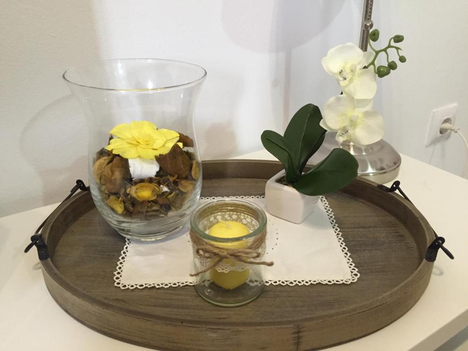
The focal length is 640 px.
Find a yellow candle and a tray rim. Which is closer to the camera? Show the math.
Yellow candle: pixel (229, 233), depth ~ 68.9 cm
Tray rim: pixel (229, 325), depth ~ 61.9 cm
Compare the depths: 61.9 < 68.9
Closer: tray rim
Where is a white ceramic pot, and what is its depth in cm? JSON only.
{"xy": [288, 201], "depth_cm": 80.5}
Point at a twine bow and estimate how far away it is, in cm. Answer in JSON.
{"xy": [228, 252], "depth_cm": 65.7}
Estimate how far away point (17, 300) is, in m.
0.693
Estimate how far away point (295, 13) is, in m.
0.949
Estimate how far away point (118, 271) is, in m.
0.721
